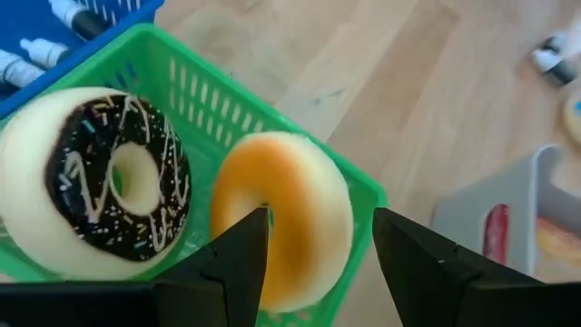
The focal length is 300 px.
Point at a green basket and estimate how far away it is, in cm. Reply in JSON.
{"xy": [146, 64], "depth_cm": 15.5}
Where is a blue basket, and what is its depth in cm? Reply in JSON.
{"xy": [29, 22], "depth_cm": 18.3}
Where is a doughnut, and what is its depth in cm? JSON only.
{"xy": [279, 172], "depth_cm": 11.6}
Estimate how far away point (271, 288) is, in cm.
11.8
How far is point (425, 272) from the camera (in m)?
0.072
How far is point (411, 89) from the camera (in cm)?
26.1
